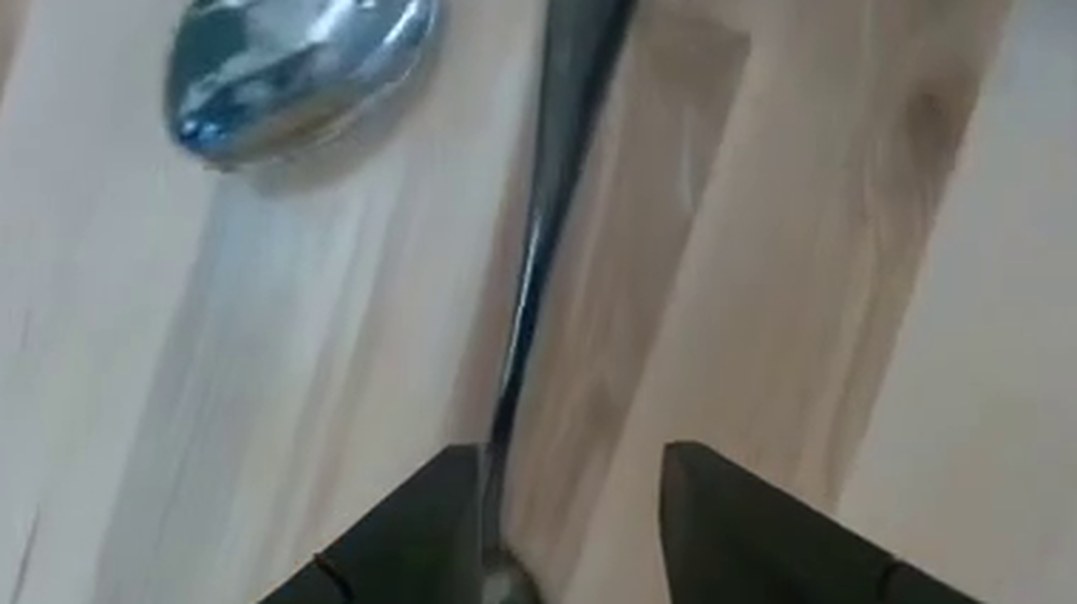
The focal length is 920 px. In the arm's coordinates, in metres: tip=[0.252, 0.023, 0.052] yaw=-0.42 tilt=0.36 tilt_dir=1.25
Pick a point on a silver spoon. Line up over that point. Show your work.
Silver spoon: pixel (296, 18)
Spot straight below the gripper: (567, 432)
Offset right in the image: about -0.046 m
Offset up in the image: about 0.073 m
Image right, in the arm's axes = (cos(yaw), sin(yaw)) = (cos(-0.42), sin(-0.42)) = (0.913, -0.408)
Image up, in the arm's axes = (-sin(yaw), cos(yaw)) = (0.408, 0.913)
Move = offset right * image right + offset up * image up = -0.046 * (0.913, -0.408) + 0.073 * (0.408, 0.913) = (-0.012, 0.085) m
Goal = tip + move = (0.252, 0.023) + (-0.012, 0.085) = (0.240, 0.108) m
Length of the move = sqrt((-0.012)^2 + 0.085^2) = 0.086 m
Lined up before moving (within 0.02 m)? 0.086 >= 0.02, so no
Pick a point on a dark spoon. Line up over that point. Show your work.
Dark spoon: pixel (537, 293)
Spot straight below the gripper: (567, 432)
Offset right in the image: about -0.005 m
Offset up in the image: about 0.026 m
Image right, in the arm's axes = (cos(yaw), sin(yaw)) = (cos(-0.42), sin(-0.42)) = (0.913, -0.408)
Image up, in the arm's axes = (-sin(yaw), cos(yaw)) = (0.408, 0.913)
Move = offset right * image right + offset up * image up = -0.005 * (0.913, -0.408) + 0.026 * (0.408, 0.913) = (0.006, 0.026) m
Goal = tip + move = (0.252, 0.023) + (0.006, 0.026) = (0.258, 0.049) m
Length of the move = sqrt(0.006^2 + 0.026^2) = 0.027 m
Lined up before moving (within 0.02 m)? 0.027 >= 0.02, so no
